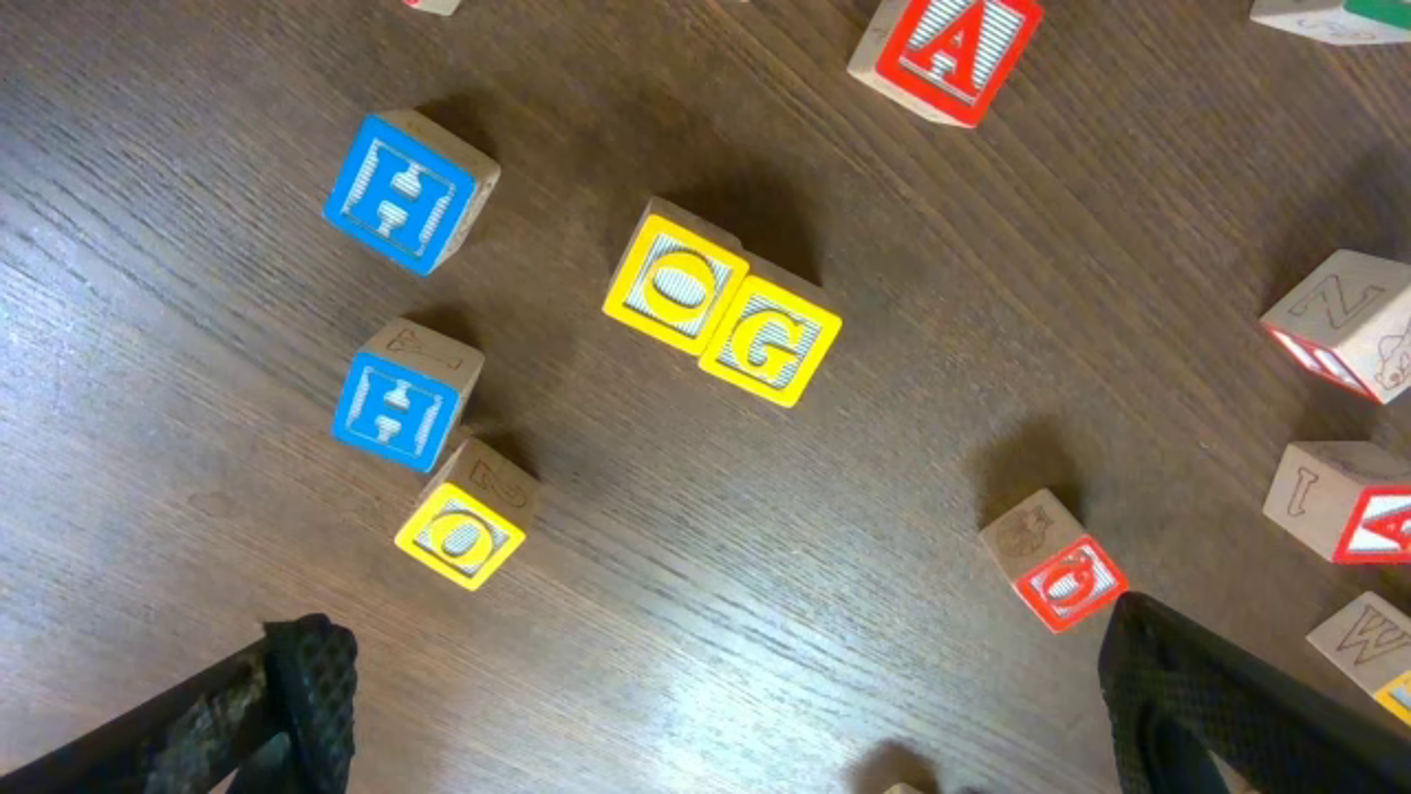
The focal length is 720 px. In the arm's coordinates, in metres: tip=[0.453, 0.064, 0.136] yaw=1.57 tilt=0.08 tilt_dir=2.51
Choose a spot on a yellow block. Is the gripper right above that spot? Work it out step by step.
Yellow block: pixel (777, 334)
Spot straight below the gripper: (685, 361)
Error right in the picture ≈ 0.026 m
Error up in the picture ≈ 0.007 m
Picture right, in the arm's axes = (cos(yaw), sin(yaw)) = (cos(1.57), sin(1.57)) = (0.001, 1.000)
Picture up, in the arm's axes = (-sin(yaw), cos(yaw)) = (-1.000, 0.001)
Move = error right × picture right + error up × picture up = 0.026 × (0.001, 1.000) + 0.007 × (-1.000, 0.001) = (-0.007, 0.026) m
Target = tip + move = (0.453, 0.064) + (-0.007, 0.026) = (0.446, 0.090) m
Distance to move = √((-0.007)² + 0.026²) = 0.027 m
Lined up (within 0.02 m)? 0.027 ≥ 0.02, so no
